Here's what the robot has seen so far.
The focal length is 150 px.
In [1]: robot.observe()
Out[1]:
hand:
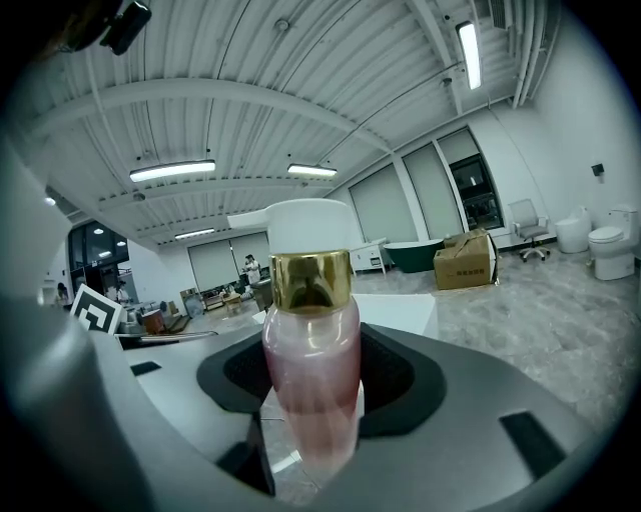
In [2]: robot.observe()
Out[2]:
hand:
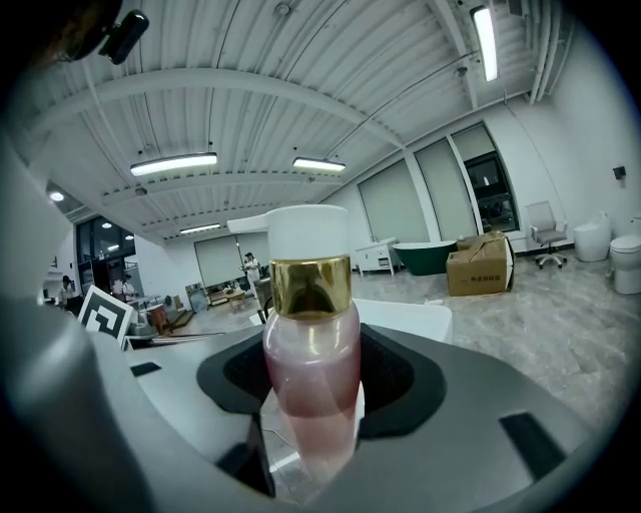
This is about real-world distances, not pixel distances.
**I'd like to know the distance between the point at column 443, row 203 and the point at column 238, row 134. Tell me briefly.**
Around 383cm.

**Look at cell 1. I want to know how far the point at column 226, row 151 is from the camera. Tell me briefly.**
Estimated at 181cm.

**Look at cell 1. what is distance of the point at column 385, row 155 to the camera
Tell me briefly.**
Maybe 298cm.

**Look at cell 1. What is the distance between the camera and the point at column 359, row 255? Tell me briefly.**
Close to 387cm.

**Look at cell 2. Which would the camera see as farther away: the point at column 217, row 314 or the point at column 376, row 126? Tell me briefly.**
It's the point at column 217, row 314.

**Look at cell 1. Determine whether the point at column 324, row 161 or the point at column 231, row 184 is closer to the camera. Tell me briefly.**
I'd say the point at column 231, row 184.

